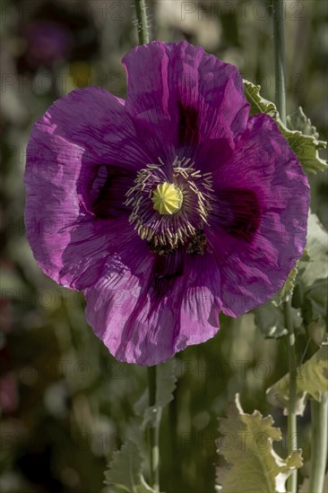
1. depth from camera for the ring of stamens
Measure in mm.
About 427 mm.
2. The purple poppy flower — depth? Measure in mm.
About 410 mm.
3. What's the camera's distance to the green leaf near (160, 393)? Measure in mm.
About 448 mm.
4. For this image, determine the depth of point (191, 94). Measure in mm.
About 402 mm.
5. distance from camera to the crinkled petal near (258, 217)? Measure in mm.
About 405 mm.
6. please estimate depth for point (187, 265)
Measure in mm.
About 422 mm.
7. what is distance of point (258, 205) to the camera
Measure in mm.
About 406 mm.
8. The yellow stigma disc closer than 500 mm to the lens? Reply YES or NO.
YES.
